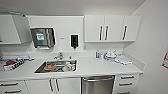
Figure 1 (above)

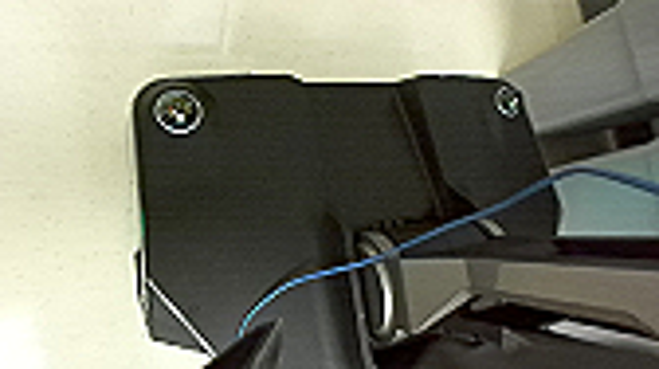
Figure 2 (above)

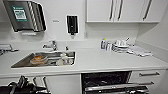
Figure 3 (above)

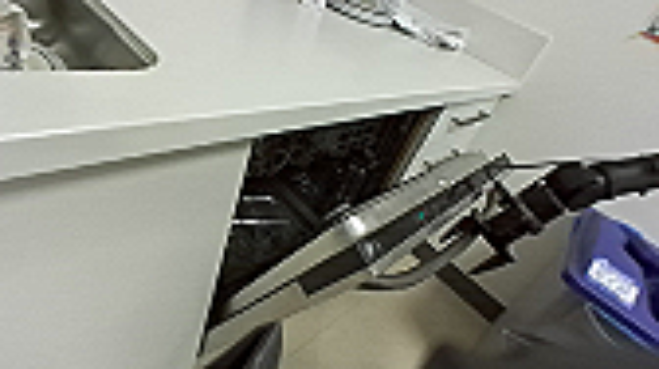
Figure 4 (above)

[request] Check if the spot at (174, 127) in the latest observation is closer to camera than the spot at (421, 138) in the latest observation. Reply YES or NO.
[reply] YES.
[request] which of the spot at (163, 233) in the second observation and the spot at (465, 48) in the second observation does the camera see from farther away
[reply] The spot at (465, 48) in the second observation.
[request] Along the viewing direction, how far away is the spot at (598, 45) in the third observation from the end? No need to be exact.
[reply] Approx. 0.78 meters.
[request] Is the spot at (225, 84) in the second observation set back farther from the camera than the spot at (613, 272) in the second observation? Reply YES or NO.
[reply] YES.
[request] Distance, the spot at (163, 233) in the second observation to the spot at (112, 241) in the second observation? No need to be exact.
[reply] Approx. 0.32 meters.
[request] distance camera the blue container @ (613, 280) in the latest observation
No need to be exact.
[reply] Approx. 0.84 meters.
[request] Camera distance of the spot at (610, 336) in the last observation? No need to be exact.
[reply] Approx. 0.71 meters.
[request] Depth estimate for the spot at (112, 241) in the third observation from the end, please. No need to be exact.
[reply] Approx. 0.65 meters.
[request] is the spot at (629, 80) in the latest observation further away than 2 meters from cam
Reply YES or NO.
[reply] NO.
